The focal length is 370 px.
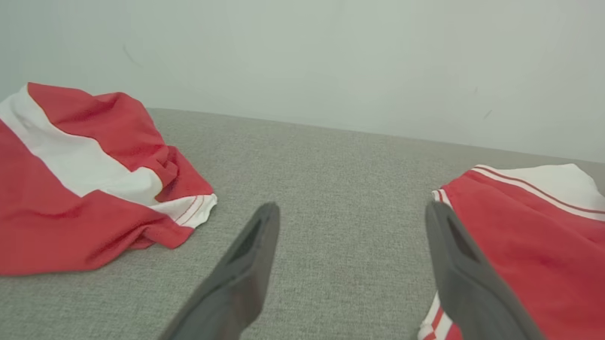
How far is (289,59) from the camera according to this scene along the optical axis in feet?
1.925

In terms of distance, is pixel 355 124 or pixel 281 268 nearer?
pixel 281 268

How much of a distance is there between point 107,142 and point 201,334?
251mm

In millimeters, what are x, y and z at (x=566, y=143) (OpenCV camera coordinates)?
(468, -50, 592)

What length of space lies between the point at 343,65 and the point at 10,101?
0.420 meters

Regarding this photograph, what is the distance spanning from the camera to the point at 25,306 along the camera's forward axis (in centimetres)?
20.7

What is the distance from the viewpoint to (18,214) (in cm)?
24.0

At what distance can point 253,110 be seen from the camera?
62.7 centimetres

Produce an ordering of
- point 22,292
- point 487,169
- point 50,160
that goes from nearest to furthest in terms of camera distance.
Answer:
point 22,292 < point 50,160 < point 487,169

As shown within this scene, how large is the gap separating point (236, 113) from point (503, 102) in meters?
0.444

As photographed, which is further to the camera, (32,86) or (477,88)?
(477,88)

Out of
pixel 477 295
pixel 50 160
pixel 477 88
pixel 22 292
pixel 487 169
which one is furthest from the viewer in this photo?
pixel 477 88

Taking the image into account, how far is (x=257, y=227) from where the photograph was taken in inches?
3.81

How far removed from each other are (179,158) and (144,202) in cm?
6.5

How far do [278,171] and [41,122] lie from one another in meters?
0.176

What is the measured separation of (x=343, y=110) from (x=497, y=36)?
10.31 inches

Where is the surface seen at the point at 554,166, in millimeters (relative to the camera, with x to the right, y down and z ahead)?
(268, -5, 356)

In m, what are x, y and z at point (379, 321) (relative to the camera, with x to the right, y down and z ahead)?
(0.045, 0.088, 0.199)

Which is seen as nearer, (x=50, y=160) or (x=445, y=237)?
(x=445, y=237)

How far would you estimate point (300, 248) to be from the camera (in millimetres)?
247

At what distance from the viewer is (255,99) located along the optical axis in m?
0.620

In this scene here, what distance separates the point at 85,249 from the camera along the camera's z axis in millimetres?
226

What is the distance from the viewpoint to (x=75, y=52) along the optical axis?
0.616 meters
